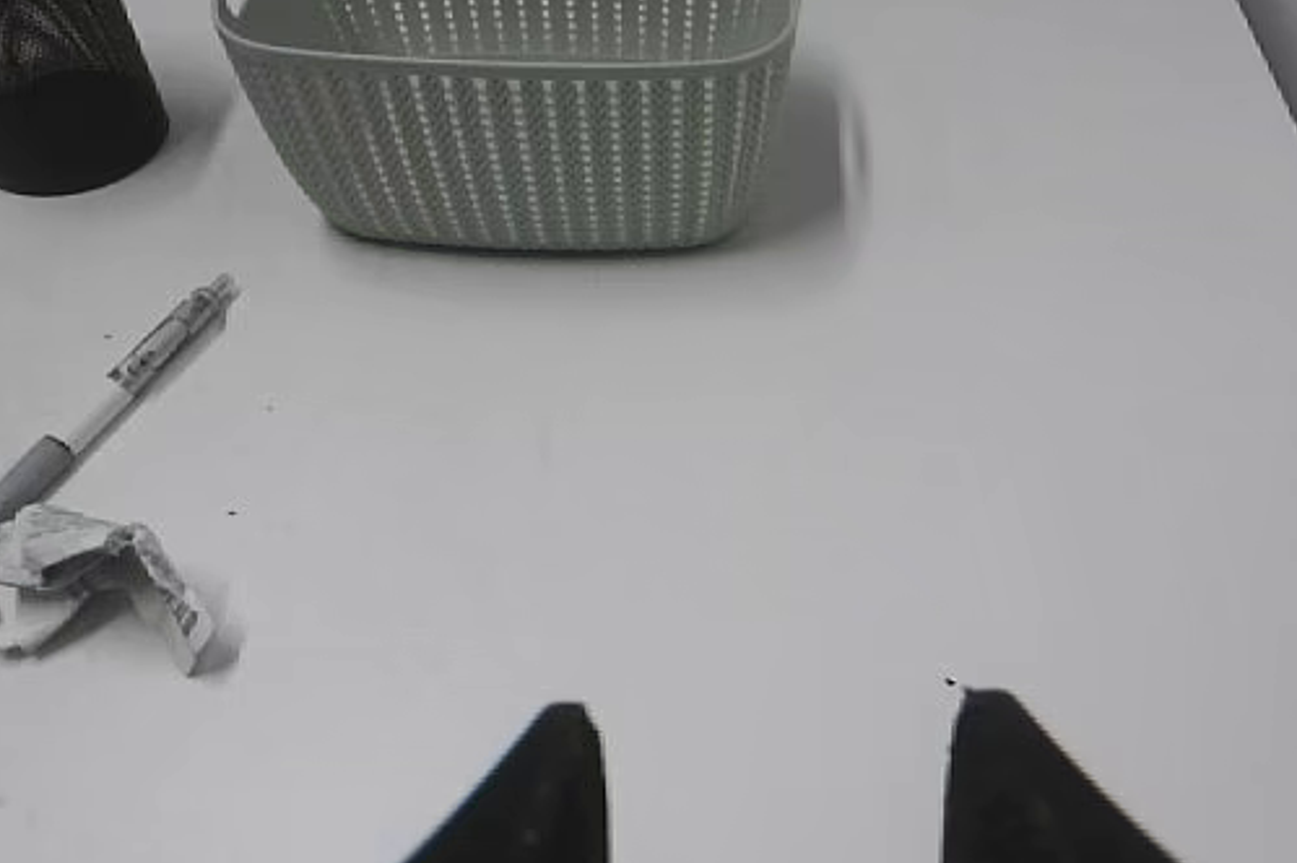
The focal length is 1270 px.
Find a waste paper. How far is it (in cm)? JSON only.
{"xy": [76, 583], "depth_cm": 37.7}
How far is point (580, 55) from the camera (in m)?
0.566
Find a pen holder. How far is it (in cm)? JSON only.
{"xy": [50, 74], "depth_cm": 48.2}
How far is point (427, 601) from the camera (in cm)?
39.4
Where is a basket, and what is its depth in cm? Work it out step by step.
Position in the image: (534, 113)
Endpoints: (253, 105), (778, 105)
Size in pixels = 778 − 253 = 525 px
Real size ≈ 18.2 cm
Distance = focal length × real size ÷ size in pixels = 1270 × 18.2 ÷ 525 = 44.0 cm
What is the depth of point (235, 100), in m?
0.551
